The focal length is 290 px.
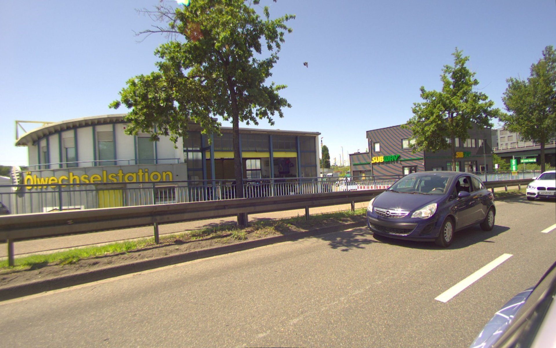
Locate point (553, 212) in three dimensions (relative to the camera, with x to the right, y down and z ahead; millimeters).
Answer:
(9490, 1372, 9776)

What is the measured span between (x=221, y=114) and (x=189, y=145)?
48.9 ft

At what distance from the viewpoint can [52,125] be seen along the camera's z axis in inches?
668

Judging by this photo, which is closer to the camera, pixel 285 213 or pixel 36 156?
pixel 285 213

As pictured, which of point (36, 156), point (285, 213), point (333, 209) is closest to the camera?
point (285, 213)

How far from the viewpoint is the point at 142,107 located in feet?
20.0

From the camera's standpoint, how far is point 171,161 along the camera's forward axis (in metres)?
18.9

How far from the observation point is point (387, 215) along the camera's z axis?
614 centimetres

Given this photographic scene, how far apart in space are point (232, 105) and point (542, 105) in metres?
21.8

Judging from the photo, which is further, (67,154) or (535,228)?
(67,154)

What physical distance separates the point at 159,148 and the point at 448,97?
54.3ft

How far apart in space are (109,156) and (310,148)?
58.0ft

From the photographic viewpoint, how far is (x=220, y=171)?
33.6 metres

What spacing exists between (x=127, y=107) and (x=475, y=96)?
51.1ft

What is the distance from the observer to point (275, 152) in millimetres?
25635

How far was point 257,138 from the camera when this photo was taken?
24.6 meters

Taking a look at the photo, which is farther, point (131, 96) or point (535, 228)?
point (535, 228)

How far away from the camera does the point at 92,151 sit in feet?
57.8

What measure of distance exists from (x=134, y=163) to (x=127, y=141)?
135 cm

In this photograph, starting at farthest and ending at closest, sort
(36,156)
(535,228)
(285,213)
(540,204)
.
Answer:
(36,156) > (540,204) > (285,213) > (535,228)

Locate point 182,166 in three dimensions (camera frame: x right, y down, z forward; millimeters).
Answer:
(-5759, -237, 17964)

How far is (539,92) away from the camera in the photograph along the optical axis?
19004 millimetres

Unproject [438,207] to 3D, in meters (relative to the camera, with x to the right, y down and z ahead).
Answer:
(3.18, 0.68, 5.56)
